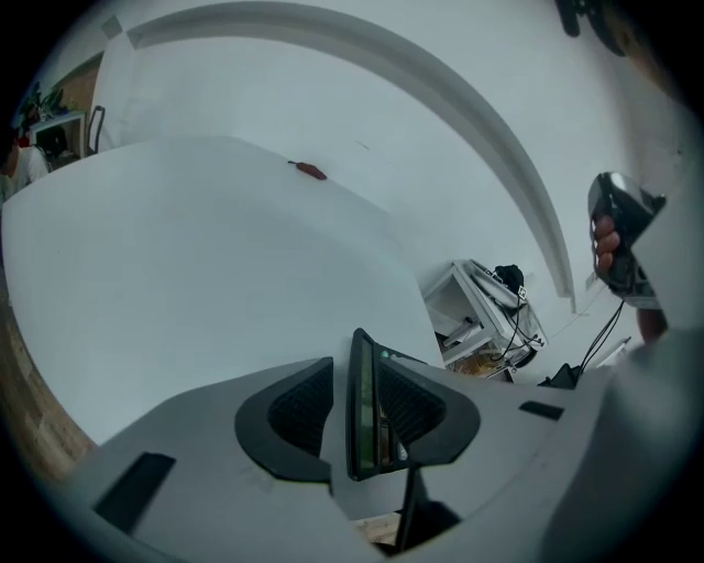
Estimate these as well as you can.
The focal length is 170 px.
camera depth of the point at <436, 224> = 0.797m
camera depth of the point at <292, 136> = 0.581m
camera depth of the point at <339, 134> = 0.574m
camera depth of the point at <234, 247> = 0.194m
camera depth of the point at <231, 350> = 0.121m
